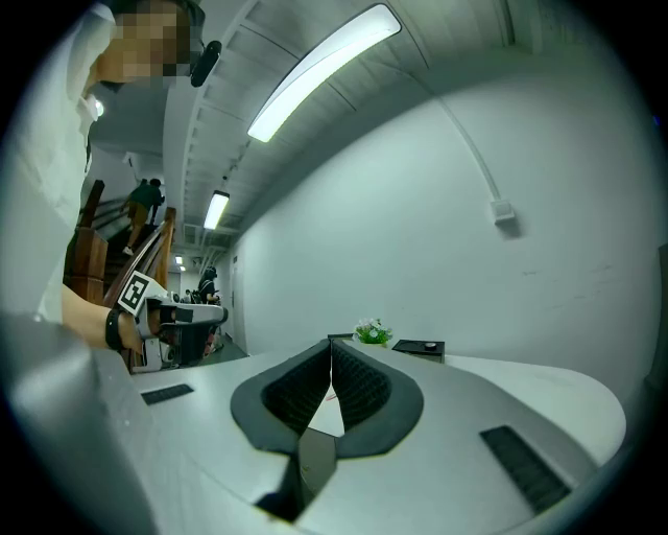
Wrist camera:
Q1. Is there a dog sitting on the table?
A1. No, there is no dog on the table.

Q2. Straight-line distance, point (464, 248) to the dark slab @ (420, 346) in cm? Tell me briefly.
A2. Roughly 46.6 centimetres in a straight line.

Q3. hey which is further back, the dark slab @ (420, 346) or point (318, 130)
Tell me briefly.
A3. Point (318, 130) is further.

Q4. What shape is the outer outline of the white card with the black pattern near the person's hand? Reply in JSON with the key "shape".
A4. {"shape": "square"}

Q5. What's the z-distance of point (243, 282) from the camera in cm? Tell me briefly.
A5. Point (243, 282) sits about 254.6 centimetres away.

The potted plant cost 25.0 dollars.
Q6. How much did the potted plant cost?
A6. The potted plant cost 25.0 dollars.

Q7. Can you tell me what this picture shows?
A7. A fisheye view from a gripper shows its dark jaws over a pale table with a small green plant, beside a white wall, with a person holding a device on the left and stairs in the background.

Q8. Point (273, 344) or point (464, 248): which one is nearer the camera? Tell me briefly.
A8. Point (464, 248) is closer to the camera.

